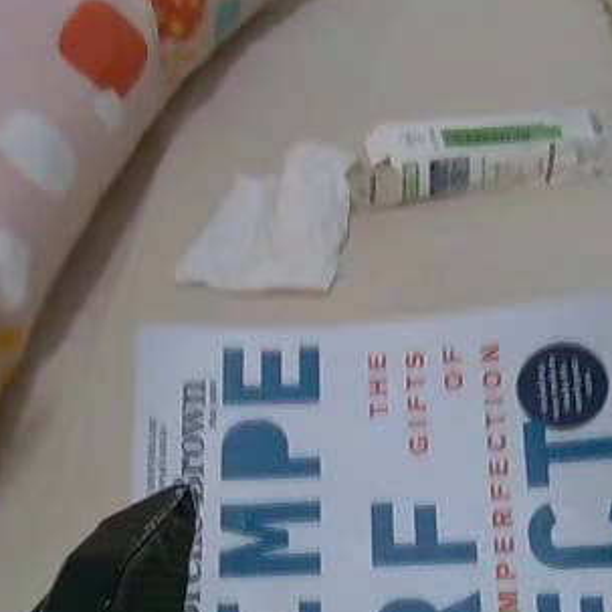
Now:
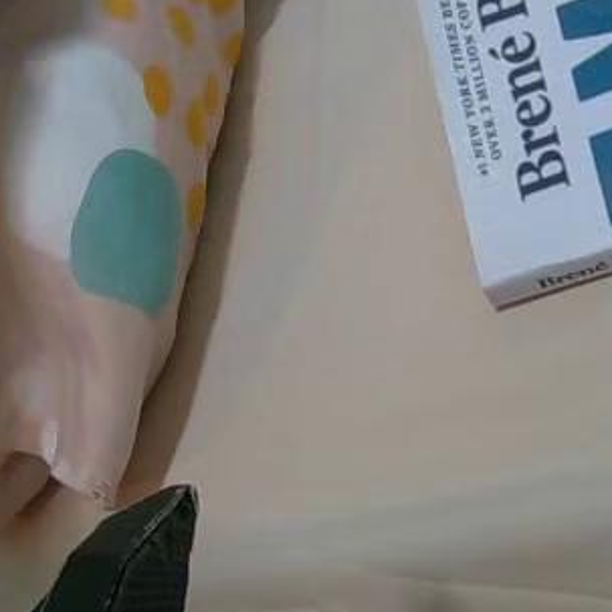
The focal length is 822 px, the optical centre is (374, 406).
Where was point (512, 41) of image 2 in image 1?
hidden
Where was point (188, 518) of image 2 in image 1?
on the gripper
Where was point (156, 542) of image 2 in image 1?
on the gripper
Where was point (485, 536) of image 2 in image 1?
out of view
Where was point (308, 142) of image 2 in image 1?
[41, 489]
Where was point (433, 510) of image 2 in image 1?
out of view
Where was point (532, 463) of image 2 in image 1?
out of view
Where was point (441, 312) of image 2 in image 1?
out of view
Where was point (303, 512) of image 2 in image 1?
out of view
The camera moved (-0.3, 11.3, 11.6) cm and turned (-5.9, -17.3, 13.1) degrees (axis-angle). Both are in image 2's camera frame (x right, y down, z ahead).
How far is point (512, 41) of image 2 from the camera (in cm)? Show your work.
In image 1: hidden, so can't triangulate
Depth by eye ~ 22.1 cm
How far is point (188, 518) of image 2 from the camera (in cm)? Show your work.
In image 1: it moves with the camera, so can't triangulate
Depth by eye ~ 10.6 cm
